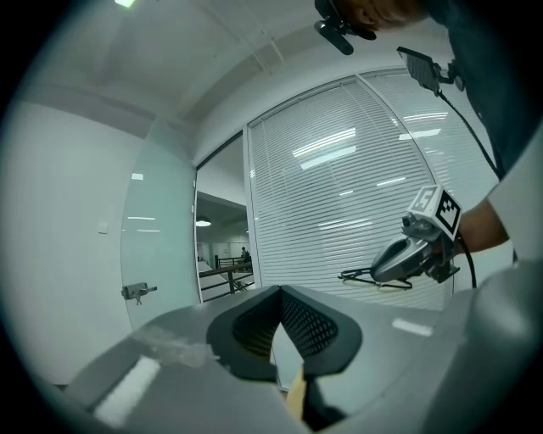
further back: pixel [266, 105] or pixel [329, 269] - pixel [266, 105]
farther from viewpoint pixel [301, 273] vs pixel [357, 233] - pixel [301, 273]
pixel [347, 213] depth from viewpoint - 24.4 inches
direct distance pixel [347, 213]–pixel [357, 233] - 4.6 inches
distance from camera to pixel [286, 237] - 29.9 inches
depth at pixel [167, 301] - 27.1 inches
